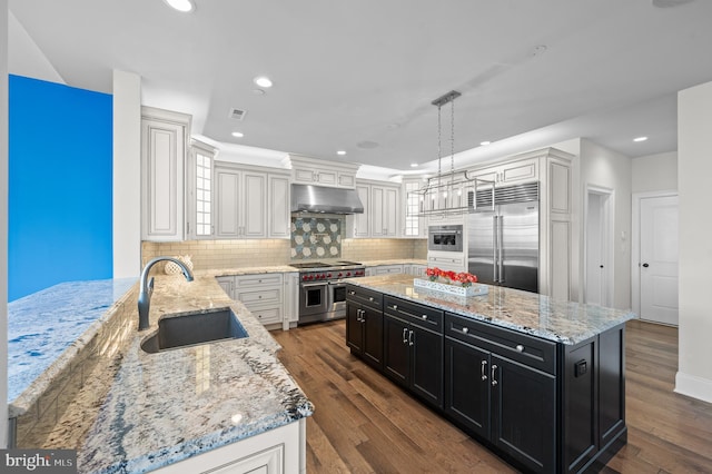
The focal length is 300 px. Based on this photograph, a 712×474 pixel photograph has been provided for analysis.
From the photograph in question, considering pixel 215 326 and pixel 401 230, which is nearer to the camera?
pixel 215 326

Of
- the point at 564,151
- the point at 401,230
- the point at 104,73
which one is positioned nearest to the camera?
the point at 104,73

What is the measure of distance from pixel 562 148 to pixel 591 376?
3767 millimetres

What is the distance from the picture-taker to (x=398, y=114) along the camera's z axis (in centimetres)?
328

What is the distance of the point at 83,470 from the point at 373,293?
8.44 ft

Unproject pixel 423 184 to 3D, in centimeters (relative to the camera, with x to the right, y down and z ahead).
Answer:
(138, -108, 607)

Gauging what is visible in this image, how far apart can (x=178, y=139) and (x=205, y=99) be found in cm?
47

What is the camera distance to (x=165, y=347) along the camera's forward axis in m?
1.85

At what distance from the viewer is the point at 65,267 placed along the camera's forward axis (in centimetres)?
260

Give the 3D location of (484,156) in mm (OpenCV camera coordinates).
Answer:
(2219, -1393, 5109)

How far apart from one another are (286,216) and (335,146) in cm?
139

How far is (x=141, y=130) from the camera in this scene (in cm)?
272

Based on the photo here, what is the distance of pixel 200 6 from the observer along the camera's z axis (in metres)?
1.73

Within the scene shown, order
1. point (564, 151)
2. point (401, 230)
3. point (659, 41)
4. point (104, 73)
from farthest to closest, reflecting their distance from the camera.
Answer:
point (401, 230), point (564, 151), point (104, 73), point (659, 41)

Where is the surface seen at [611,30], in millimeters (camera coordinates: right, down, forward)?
(1652, -1335, 1914)

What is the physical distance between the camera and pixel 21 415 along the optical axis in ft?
2.05

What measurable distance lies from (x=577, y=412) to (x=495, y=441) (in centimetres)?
53

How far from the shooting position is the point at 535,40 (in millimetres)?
2016

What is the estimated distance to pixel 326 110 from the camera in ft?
10.5

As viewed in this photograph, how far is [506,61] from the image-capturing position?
227 centimetres

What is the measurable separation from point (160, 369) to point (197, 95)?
8.63ft

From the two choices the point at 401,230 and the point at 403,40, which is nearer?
the point at 403,40

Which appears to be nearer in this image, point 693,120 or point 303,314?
point 693,120
